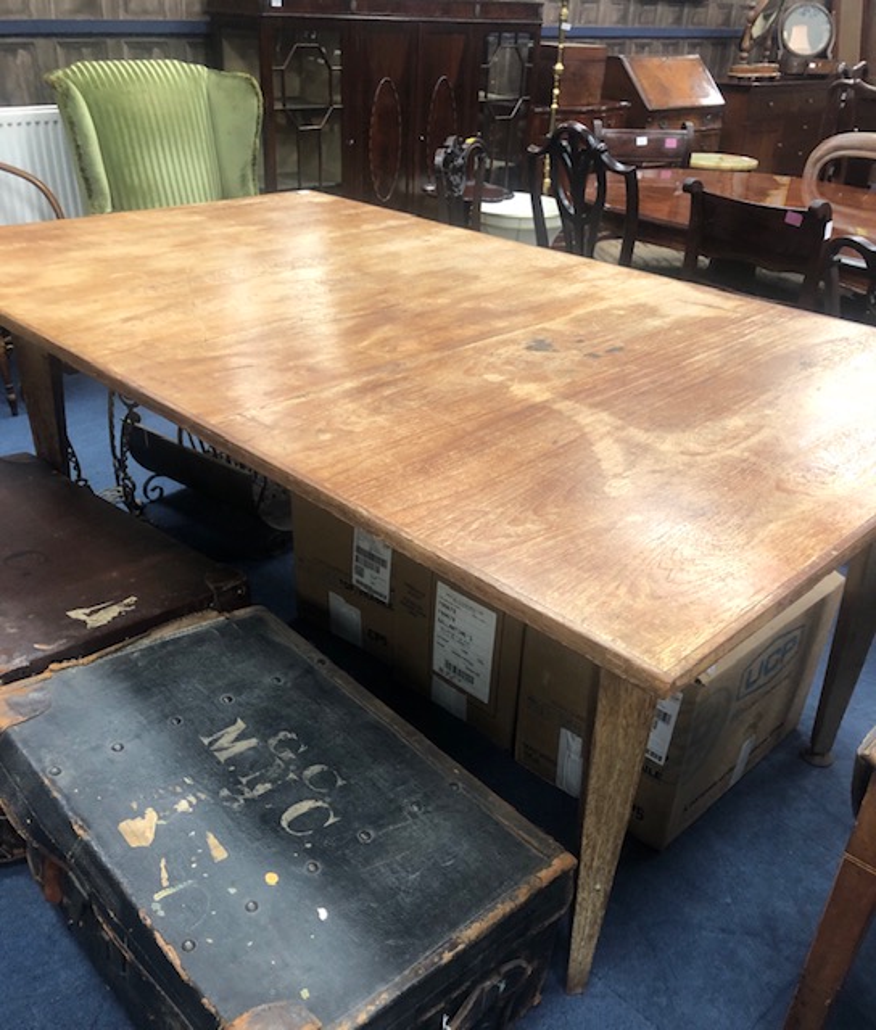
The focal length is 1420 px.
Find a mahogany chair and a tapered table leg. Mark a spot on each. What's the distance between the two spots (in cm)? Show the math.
Mahogany chair: pixel (756, 240), depth ~ 461.8 cm
Tapered table leg: pixel (606, 808), depth ~ 281.8 cm
Difference in the image plane ~ 163.8 cm
Depth difference = 461.8 - 281.8 = 180.0 cm
Total distance = sqrt(difference in the image plane**2 + depth difference**2) = sqrt(163.8**2 + 180.0**2) = 243.4 cm
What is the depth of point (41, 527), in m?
3.729
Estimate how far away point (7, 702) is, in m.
3.119
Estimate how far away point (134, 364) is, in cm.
314.0
